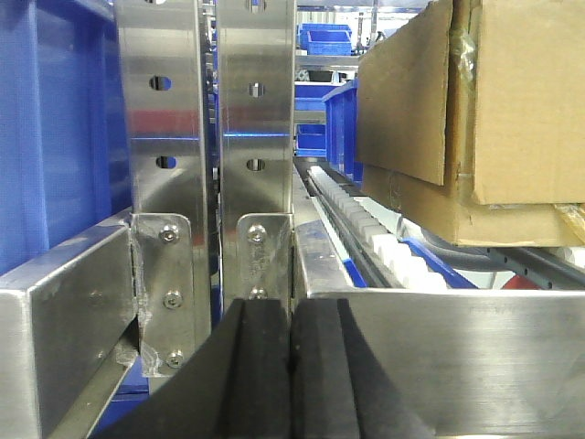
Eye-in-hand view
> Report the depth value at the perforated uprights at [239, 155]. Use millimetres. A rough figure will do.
Estimated at 294 mm.
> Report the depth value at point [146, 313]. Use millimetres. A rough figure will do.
Estimated at 317 mm.
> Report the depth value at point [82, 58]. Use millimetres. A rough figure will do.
Estimated at 290 mm.
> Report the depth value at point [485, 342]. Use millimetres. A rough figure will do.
Estimated at 195 mm.
